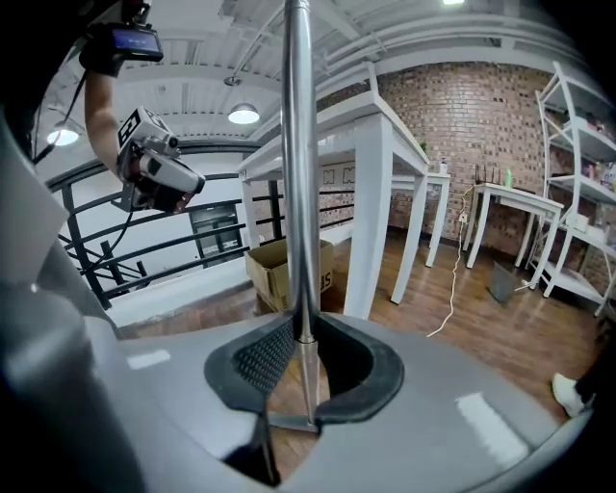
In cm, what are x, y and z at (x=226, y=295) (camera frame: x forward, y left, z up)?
(84.4, 51.2, -34.1)

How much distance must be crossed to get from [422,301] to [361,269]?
2.369 ft

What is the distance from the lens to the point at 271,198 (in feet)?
3.469

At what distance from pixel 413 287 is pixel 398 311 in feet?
0.862

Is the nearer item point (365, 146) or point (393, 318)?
point (365, 146)

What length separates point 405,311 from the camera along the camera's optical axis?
2.024 ft

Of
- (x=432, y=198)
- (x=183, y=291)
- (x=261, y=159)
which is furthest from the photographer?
(x=432, y=198)

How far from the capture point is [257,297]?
825mm

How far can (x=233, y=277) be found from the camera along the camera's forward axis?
0.929 m

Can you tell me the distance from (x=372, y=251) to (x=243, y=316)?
2.374 ft

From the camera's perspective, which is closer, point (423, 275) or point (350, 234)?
point (423, 275)

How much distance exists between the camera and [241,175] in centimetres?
69.5

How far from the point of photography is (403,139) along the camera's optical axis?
0.243m

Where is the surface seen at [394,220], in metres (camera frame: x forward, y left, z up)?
(1.777, -1.184, 0.288)

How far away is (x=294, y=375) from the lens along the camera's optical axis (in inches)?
17.13

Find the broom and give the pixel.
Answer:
(298,173)

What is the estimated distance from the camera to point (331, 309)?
739 millimetres
